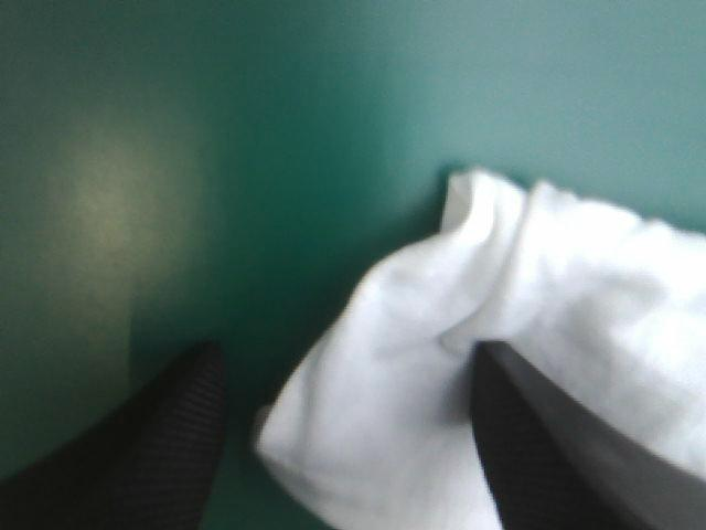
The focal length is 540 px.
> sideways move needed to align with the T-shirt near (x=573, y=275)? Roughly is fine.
About 5cm right.
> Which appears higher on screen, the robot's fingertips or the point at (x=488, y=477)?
The robot's fingertips are higher in the image.
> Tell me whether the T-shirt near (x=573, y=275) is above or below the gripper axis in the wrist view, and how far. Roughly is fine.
2cm up in the wrist view.
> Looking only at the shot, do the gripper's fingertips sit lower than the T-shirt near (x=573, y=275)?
Yes.
